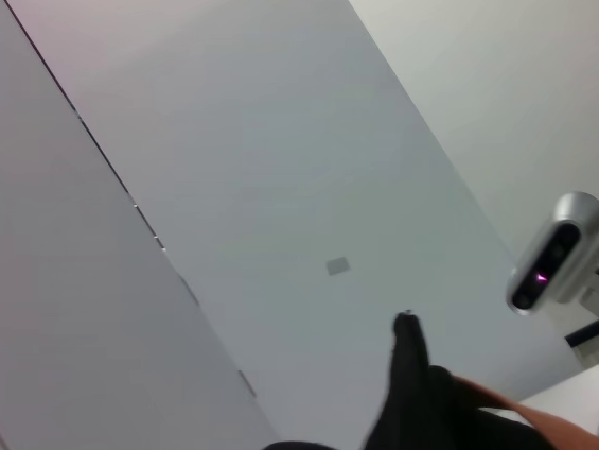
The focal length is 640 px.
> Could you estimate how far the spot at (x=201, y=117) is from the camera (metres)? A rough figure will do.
around 0.89 metres
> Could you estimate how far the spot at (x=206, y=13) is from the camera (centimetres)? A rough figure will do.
around 89 centimetres
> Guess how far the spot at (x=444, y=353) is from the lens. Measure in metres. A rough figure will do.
around 0.85 metres
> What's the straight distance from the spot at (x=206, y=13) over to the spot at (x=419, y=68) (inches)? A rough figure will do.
around 32 inches
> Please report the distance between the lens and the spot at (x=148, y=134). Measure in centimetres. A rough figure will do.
around 91 centimetres
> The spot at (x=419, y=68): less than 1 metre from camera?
no
